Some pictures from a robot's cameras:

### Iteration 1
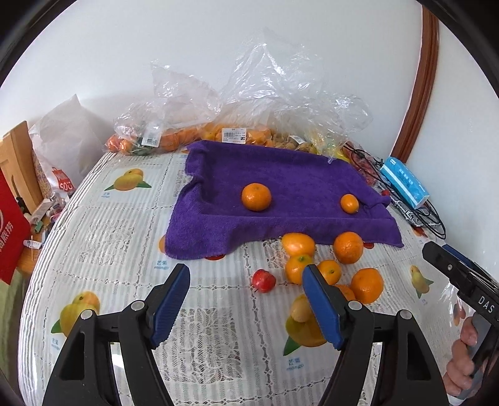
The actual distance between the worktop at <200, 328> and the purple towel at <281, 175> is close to 30 cm.

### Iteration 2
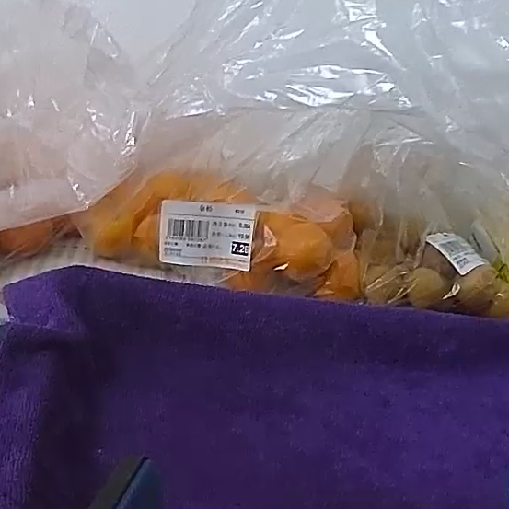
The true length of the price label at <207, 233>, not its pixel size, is 6 cm.
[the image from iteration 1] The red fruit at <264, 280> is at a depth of 18 cm.
